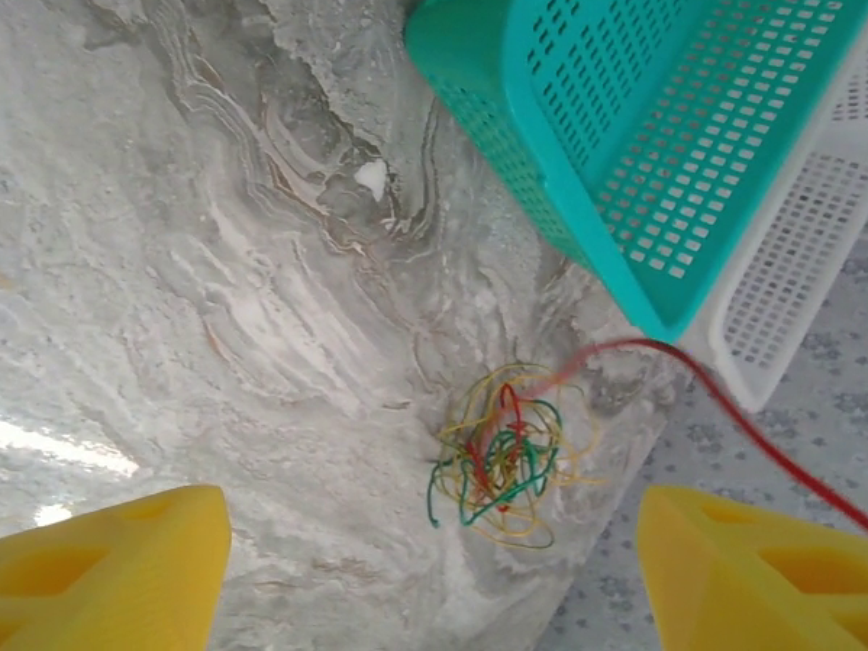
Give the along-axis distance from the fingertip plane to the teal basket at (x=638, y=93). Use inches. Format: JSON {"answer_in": 14.7}
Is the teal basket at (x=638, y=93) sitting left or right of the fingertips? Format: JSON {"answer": "right"}
